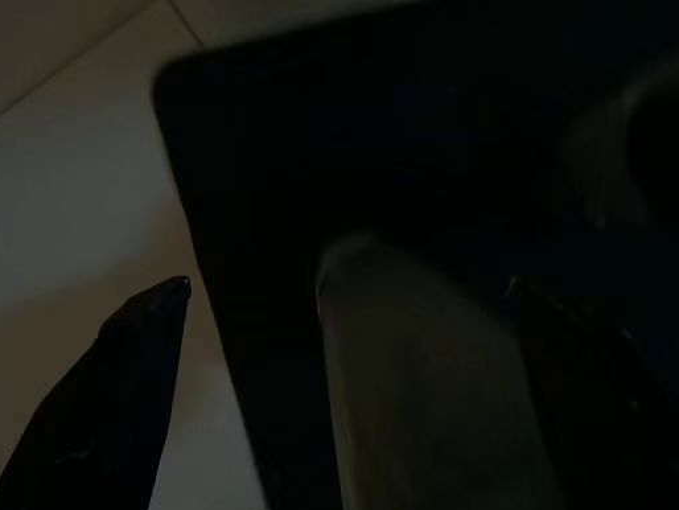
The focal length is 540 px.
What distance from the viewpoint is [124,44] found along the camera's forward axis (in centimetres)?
54.5

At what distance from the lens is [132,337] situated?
0.082 metres

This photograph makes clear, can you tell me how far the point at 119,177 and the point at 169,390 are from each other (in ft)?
1.751

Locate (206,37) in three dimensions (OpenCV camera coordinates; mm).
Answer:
(-142, -232, 554)

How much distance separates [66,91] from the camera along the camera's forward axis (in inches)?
21.59

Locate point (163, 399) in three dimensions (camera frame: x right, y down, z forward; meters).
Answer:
(-0.029, 0.024, 0.088)

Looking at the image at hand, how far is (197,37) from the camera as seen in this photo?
0.554m

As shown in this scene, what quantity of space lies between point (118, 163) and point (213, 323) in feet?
0.678

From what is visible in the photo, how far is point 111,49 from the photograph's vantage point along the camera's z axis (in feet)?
1.787

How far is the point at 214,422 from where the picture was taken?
63.9 centimetres

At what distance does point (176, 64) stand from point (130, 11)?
0.070 m

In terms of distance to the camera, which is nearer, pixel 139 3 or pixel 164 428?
pixel 164 428

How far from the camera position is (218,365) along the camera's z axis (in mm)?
623

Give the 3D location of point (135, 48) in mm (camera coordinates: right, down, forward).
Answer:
(-217, -220, 547)

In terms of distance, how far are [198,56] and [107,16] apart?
0.332ft

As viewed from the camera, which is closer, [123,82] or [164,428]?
[164,428]

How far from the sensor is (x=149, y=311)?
8.9 centimetres

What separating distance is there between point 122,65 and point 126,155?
9.5cm

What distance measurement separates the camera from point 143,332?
0.278 feet

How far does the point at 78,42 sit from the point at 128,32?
0.054 metres
